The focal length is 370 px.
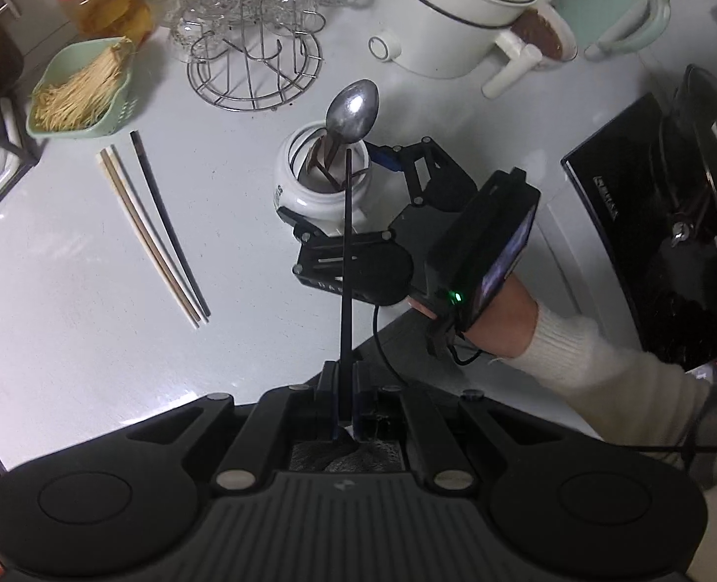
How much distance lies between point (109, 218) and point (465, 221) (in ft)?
1.252

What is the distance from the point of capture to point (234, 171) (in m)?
0.386

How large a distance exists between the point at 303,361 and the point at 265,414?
31.6cm

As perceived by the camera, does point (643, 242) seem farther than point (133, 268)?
Yes

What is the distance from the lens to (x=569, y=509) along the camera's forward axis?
1.87 inches

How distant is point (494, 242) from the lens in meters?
0.200

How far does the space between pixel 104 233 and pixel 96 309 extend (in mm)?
88

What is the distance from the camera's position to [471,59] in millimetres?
395

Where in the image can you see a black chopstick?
(347, 251)

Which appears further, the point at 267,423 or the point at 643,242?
the point at 643,242

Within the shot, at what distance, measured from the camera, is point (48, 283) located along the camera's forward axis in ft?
1.095

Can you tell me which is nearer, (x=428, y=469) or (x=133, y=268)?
(x=428, y=469)

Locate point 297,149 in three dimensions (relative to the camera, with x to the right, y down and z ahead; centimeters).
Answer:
(-4.9, -11.4, 28.1)

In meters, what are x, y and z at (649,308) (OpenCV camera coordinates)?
(0.513, 0.032, 0.505)

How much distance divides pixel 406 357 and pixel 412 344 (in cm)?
1.6

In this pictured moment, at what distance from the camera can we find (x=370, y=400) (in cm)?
10.7

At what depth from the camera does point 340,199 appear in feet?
0.953

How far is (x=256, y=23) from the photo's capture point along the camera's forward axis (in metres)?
0.383
